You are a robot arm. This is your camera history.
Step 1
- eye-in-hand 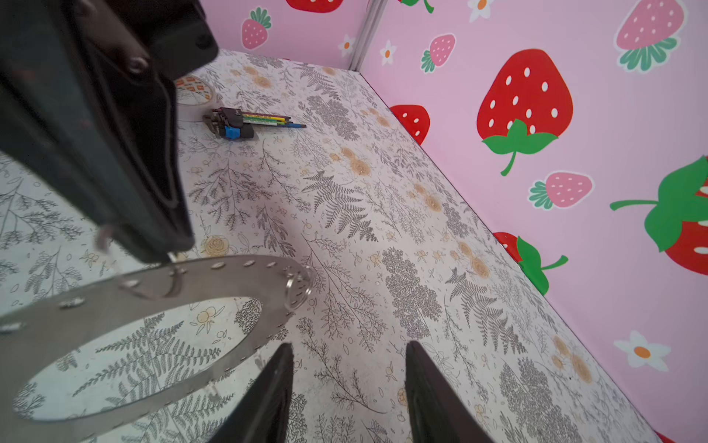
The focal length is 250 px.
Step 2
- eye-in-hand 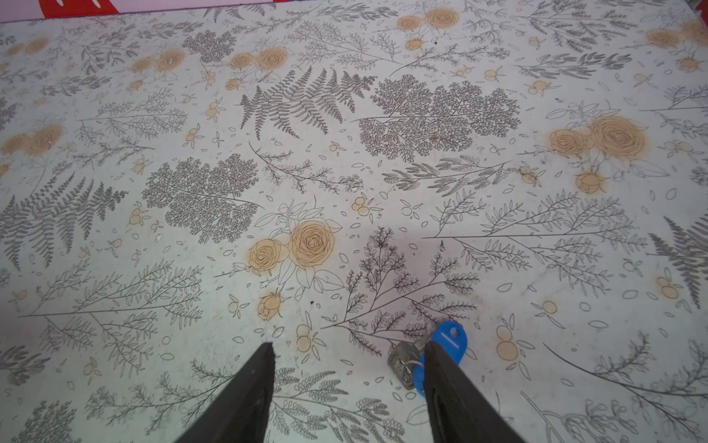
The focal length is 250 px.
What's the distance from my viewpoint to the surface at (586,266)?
The surface at (586,266) has a depth from the camera of 7.0 inches.
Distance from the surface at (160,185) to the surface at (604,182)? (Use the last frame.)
The real-world distance between the surface at (604,182) and the surface at (160,185) is approximately 15.8 inches.
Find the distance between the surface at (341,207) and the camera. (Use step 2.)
Looking through the camera, the surface at (341,207) is about 8.6 inches away.
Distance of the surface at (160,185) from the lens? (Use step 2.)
From the lens, the surface at (160,185) is about 9.9 inches away.
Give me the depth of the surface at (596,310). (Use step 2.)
As far as I can tell, the surface at (596,310) is 6.6 inches from the camera.
